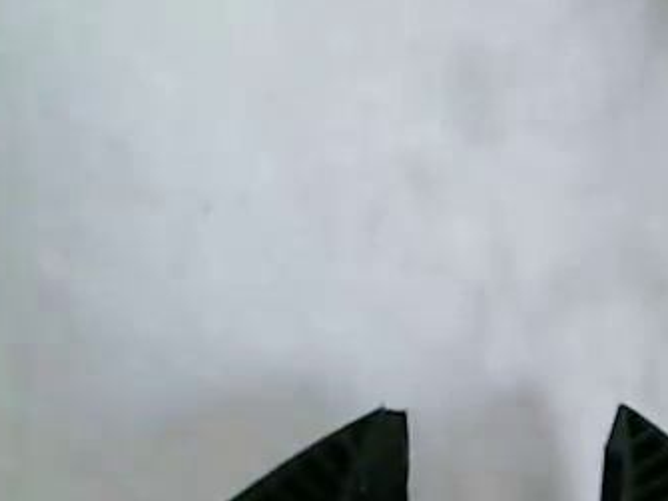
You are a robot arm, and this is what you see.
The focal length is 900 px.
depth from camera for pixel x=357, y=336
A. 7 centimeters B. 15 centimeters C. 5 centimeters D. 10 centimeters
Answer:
B.
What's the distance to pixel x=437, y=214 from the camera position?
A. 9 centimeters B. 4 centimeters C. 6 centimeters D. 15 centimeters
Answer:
D.
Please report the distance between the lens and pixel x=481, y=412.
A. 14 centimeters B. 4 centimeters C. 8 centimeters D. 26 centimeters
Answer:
A.
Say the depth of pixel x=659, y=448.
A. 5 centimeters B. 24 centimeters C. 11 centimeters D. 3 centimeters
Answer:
C.
